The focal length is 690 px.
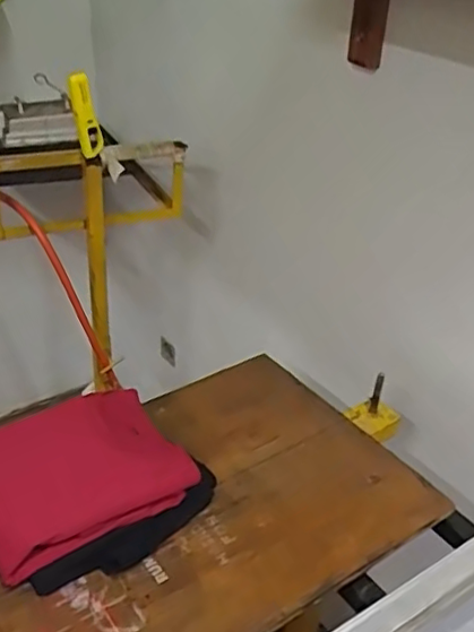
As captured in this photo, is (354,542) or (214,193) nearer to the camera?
(354,542)

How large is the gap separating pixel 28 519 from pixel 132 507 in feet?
0.409

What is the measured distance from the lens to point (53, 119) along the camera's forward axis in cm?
167.6

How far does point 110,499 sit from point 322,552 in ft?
0.881

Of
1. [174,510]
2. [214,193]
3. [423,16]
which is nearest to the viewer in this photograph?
[174,510]

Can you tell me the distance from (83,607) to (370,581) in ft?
1.151

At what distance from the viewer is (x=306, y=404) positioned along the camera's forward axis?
1.073 m

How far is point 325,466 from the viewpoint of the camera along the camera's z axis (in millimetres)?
955

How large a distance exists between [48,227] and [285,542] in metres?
0.844

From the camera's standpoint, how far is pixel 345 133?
145.1 cm

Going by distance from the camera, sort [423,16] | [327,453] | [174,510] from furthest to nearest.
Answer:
1. [423,16]
2. [327,453]
3. [174,510]

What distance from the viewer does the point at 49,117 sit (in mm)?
1676

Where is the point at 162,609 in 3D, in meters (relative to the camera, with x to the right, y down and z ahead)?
(-0.084, 0.332, 0.751)

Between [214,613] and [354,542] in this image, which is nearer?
[214,613]

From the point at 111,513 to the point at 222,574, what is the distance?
15.2 cm

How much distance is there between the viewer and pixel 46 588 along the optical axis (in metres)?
0.762

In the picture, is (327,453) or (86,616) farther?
(327,453)

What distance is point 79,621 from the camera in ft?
2.389

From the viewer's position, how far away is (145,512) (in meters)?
0.820

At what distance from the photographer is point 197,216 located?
169.9 centimetres

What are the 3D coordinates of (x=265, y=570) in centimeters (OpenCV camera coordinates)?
(3.4, 30.8, 81.3)

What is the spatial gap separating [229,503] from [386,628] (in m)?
0.247

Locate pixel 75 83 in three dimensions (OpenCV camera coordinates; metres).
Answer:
(-0.291, -0.416, 1.247)
